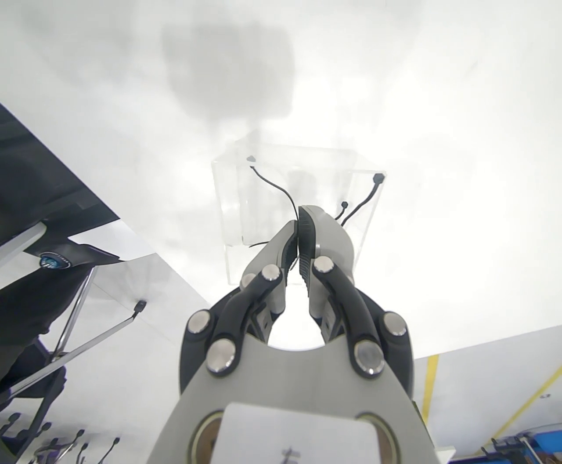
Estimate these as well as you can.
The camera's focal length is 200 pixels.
The depth of point (402, 275) exceeds that of point (522, 175) by 6.1 cm.
From the viewpoint of this photo, point (502, 208) is 17.9 cm away.
The depth of point (472, 180) is 16.3 cm.
The estimated distance from point (502, 208) to point (522, 175) is 3.1 cm.
In this image, the depth of point (414, 86) is roughly 12.7 cm.
From point (402, 275) to point (229, 128) it is 22.9 cm.
